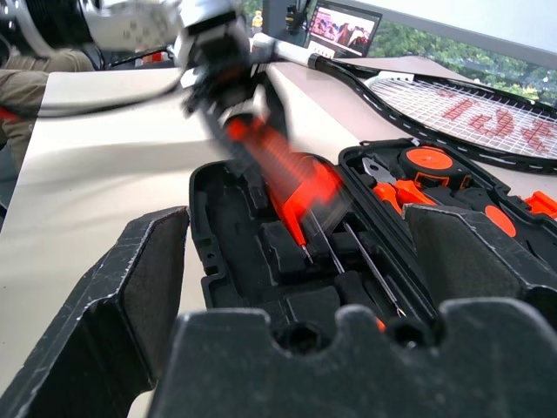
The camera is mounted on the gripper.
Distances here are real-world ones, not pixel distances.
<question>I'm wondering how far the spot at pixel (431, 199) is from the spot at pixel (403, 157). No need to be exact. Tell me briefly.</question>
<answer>Roughly 7 cm in a straight line.</answer>
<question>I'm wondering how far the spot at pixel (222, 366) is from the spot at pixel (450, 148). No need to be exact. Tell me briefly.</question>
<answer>Roughly 39 cm in a straight line.</answer>
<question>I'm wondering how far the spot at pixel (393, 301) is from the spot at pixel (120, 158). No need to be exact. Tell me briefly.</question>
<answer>Roughly 31 cm in a straight line.</answer>
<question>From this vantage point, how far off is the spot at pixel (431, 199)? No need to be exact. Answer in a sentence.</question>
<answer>I'd say 28 cm.</answer>
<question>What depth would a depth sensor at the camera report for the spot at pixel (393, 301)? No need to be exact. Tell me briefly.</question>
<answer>Somewhere near 22 cm.</answer>
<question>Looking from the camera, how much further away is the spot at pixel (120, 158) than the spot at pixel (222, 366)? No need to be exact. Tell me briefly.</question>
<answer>33 cm farther.</answer>
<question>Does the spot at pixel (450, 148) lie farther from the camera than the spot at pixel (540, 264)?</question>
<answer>yes</answer>
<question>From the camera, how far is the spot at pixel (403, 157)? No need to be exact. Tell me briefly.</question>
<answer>Looks like 34 cm.</answer>
